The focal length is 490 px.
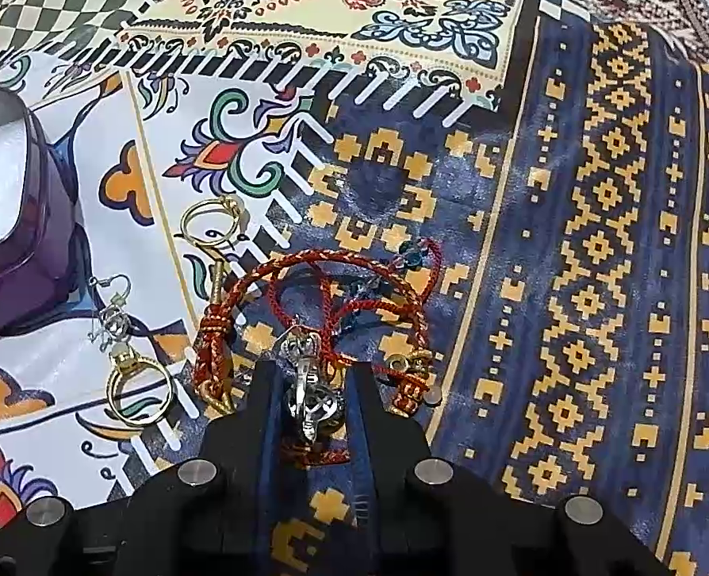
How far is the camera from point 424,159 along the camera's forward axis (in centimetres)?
15.3

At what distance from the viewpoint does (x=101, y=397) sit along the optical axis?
0.122 m

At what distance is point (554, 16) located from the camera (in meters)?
0.170

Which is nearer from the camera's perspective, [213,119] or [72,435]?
[72,435]

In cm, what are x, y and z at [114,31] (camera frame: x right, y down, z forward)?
(-11.3, -12.3, 19.1)

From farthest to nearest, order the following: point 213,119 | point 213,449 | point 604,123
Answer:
1. point 213,119
2. point 604,123
3. point 213,449

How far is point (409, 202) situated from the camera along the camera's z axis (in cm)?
15.2

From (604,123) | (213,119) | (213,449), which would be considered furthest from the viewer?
(213,119)

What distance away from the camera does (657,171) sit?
13.9 cm

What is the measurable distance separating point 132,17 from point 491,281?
200 millimetres

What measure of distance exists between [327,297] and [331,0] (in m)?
0.117

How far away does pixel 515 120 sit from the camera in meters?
0.149

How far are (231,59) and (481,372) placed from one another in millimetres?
141

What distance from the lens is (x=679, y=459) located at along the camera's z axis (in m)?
0.099

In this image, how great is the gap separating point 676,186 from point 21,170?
0.222m

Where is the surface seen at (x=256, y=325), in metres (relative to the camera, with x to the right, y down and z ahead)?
(-0.027, 0.010, 0.133)

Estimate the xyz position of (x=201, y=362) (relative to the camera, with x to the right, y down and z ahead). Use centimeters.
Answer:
(-4.1, 2.1, 12.8)

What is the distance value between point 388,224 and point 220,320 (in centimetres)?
5.9

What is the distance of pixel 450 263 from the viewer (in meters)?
0.146

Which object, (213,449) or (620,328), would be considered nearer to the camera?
(213,449)

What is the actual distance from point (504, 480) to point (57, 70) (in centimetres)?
24.7

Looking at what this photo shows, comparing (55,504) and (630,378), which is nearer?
(55,504)

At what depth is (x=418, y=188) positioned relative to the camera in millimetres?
153
